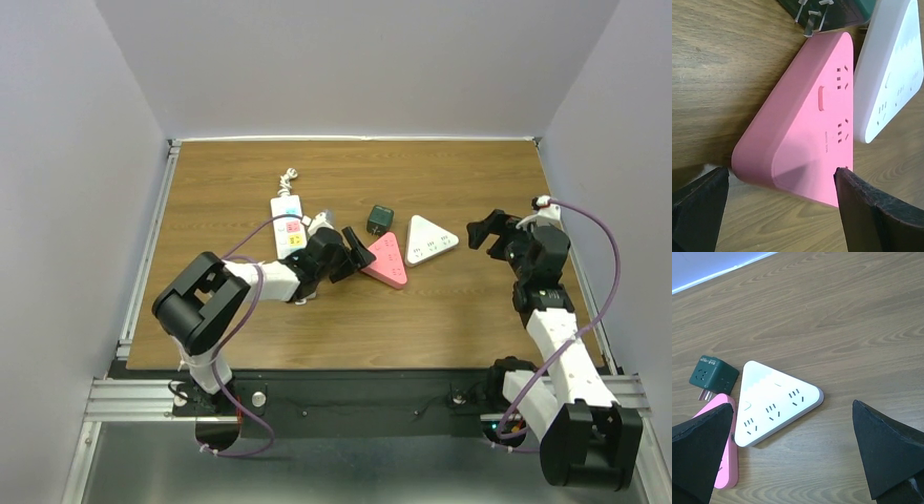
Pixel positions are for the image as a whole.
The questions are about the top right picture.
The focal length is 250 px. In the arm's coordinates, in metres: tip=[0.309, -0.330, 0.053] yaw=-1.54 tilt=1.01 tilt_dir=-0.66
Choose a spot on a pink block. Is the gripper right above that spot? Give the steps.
Pink block: at (805, 135)
Spot straight below the gripper: (781, 172)
Offset right in the picture ≈ 0.016 m
Offset up in the picture ≈ 0.021 m
Picture right, in the arm's axes = (cos(yaw), sin(yaw)) = (cos(-1.54), sin(-1.54)) = (0.031, -1.000)
Picture up, in the arm's axes = (-sin(yaw), cos(yaw)) = (1.000, 0.031)
Move = offset right × picture right + offset up × picture up = 0.016 × (0.031, -1.000) + 0.021 × (1.000, 0.031) = (0.021, -0.015) m
New position = tip + move = (0.309, -0.330) + (0.021, -0.015) = (0.330, -0.345) m
Length of the move = √(0.021² + (-0.015)²) = 0.026 m
Lined up (within 0.02 m)? 0.026 ≥ 0.02, so no
